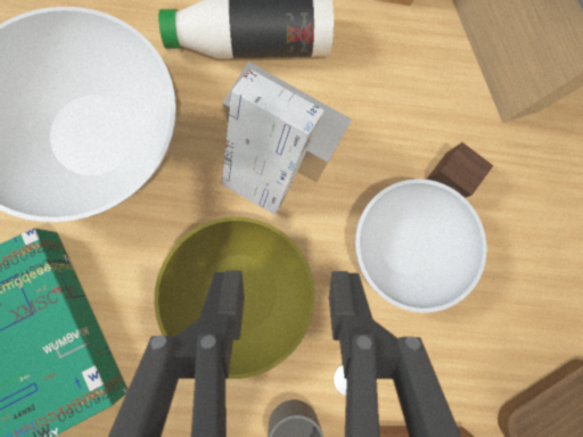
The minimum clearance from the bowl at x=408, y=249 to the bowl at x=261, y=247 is 4 cm.
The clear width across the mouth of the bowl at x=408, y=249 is 10 cm.
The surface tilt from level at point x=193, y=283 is 36 degrees.
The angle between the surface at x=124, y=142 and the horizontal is 0 degrees.
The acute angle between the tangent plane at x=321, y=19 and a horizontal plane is 21 degrees.
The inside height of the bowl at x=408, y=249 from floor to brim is 3 cm.
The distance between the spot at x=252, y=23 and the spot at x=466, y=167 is 20 cm.
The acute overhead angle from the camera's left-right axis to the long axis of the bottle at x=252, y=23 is 3 degrees.
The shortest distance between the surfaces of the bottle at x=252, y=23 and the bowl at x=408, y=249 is 12 cm.
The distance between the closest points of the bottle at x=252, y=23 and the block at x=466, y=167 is 13 cm.
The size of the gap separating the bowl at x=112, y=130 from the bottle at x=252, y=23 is 2 cm.
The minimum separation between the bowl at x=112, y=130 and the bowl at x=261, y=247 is 5 cm.
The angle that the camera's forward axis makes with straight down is 8 degrees.
